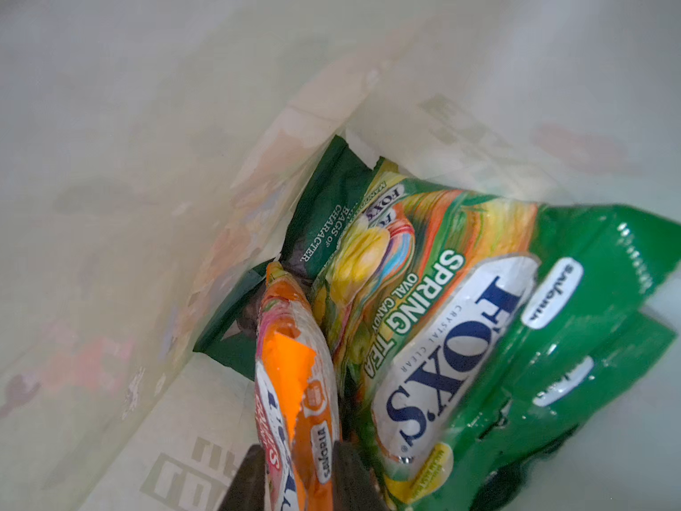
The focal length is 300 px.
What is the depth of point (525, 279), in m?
0.109
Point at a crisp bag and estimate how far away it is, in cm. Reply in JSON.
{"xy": [294, 374], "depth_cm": 11.2}
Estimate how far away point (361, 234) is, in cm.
17.6
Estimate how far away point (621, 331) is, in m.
0.093
